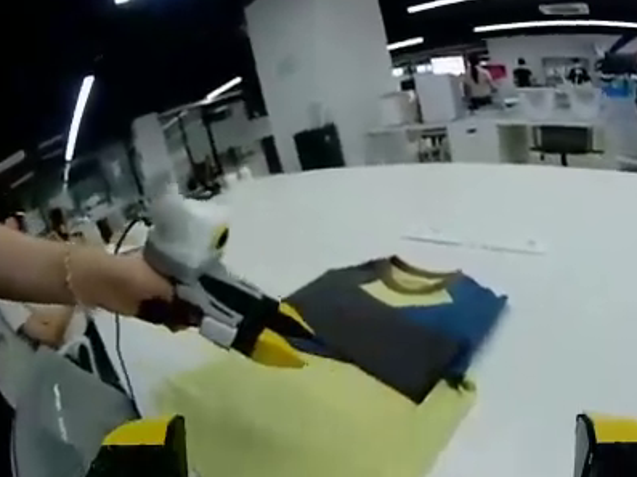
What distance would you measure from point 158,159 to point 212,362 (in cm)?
577.3

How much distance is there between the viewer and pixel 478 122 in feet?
7.08

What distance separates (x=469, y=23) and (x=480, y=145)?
14.862 feet

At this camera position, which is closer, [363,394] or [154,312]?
[154,312]

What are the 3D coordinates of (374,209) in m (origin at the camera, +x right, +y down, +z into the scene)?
(0.146, -0.077, 0.885)

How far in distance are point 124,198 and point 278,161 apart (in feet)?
10.18

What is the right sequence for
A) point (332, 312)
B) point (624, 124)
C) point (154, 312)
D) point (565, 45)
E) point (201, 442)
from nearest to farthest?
point (154, 312), point (201, 442), point (332, 312), point (624, 124), point (565, 45)

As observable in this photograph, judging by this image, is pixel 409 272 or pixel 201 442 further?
pixel 409 272

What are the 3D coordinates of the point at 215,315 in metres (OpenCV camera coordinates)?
(-0.093, 0.066, 0.290)

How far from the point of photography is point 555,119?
1818 mm

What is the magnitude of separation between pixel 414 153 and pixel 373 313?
10.015 ft

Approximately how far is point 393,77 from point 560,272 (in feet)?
11.73

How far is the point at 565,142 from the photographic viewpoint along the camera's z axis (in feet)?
8.03

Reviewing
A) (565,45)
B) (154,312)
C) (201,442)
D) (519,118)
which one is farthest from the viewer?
(565,45)

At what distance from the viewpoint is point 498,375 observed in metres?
0.30

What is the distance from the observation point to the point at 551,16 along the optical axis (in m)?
4.01

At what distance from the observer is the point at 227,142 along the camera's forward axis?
18.482 ft

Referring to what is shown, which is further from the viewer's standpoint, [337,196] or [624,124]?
[624,124]

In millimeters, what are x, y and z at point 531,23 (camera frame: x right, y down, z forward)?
(3523, -4031, 4298)

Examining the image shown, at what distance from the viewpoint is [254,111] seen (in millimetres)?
3764

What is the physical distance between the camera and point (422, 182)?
1010 millimetres

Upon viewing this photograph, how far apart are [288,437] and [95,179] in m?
5.86

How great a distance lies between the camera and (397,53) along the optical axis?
5.38 metres
